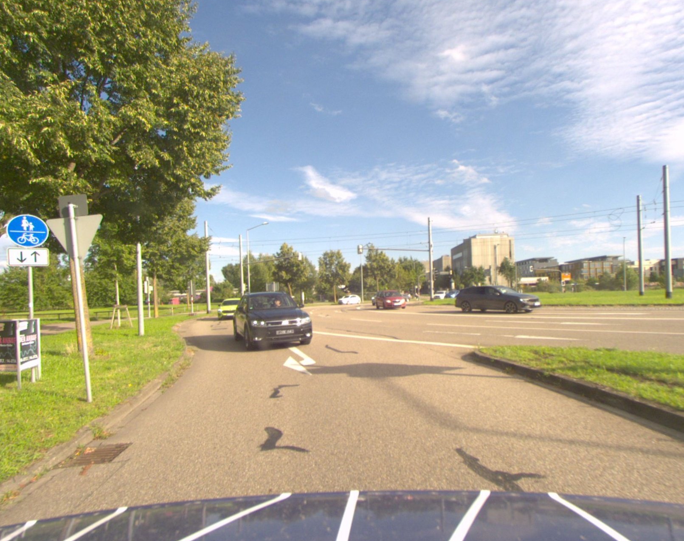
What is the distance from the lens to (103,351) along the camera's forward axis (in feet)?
39.8

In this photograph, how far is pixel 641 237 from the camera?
32162mm

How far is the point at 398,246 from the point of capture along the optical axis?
1594 inches

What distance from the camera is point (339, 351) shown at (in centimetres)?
1053

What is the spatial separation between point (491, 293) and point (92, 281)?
67.6 m

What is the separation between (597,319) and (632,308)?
5.09 meters

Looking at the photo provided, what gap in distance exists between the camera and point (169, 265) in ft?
90.6

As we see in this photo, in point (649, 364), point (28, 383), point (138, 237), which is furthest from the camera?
point (138, 237)

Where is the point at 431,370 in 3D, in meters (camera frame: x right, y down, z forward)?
(1.82, 2.03, 7.58)

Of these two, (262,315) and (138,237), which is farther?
(138,237)

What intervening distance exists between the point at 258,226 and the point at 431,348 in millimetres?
38846

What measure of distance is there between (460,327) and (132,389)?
1133cm

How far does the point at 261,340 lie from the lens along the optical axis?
10253mm

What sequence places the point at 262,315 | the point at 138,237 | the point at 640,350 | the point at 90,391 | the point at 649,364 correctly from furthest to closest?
1. the point at 138,237
2. the point at 262,315
3. the point at 640,350
4. the point at 90,391
5. the point at 649,364

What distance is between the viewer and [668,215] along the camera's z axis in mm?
24463

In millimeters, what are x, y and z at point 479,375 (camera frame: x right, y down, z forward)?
(2584, 1967, 7024)

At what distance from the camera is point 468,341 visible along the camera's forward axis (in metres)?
11.2

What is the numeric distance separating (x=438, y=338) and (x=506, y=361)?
4.87 meters

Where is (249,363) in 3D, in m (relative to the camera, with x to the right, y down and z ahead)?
(-2.28, 2.33, 9.64)

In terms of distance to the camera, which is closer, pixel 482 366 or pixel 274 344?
pixel 482 366

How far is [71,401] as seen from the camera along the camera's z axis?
627 cm

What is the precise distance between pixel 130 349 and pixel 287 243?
1808 inches

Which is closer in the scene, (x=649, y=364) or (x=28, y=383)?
(x=649, y=364)
